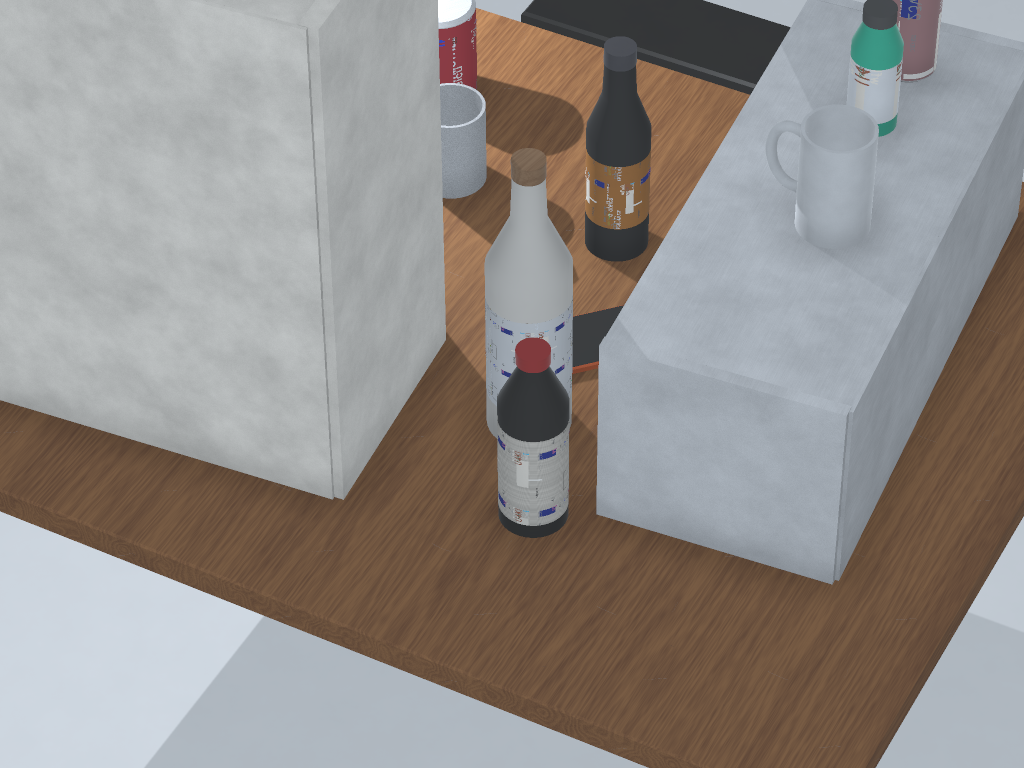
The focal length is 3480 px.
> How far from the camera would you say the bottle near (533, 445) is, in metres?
2.9 m.
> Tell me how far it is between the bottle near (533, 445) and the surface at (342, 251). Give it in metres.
Around 0.2 m, point to point.
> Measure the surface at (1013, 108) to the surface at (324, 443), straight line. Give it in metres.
approx 0.7 m
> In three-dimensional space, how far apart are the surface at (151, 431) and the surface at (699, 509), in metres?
~0.5 m
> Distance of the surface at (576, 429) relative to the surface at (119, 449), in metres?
Straight line: 0.4 m.
